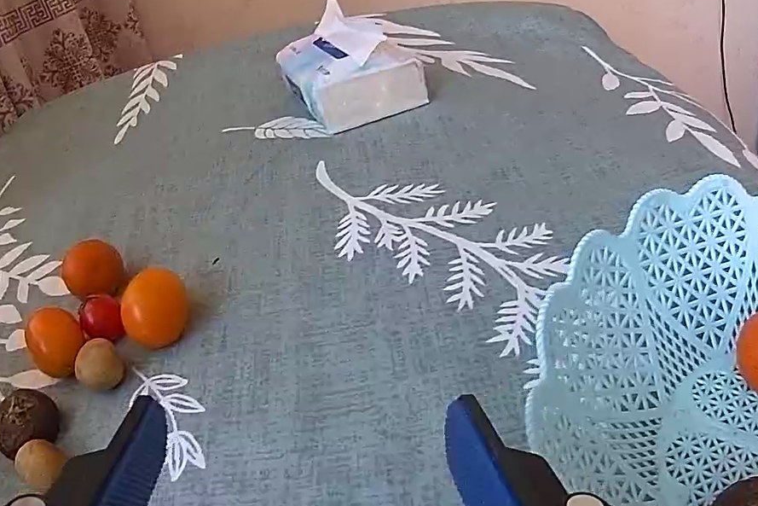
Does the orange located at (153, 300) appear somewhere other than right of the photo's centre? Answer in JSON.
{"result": "yes"}

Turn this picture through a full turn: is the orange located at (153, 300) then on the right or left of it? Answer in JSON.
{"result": "left"}

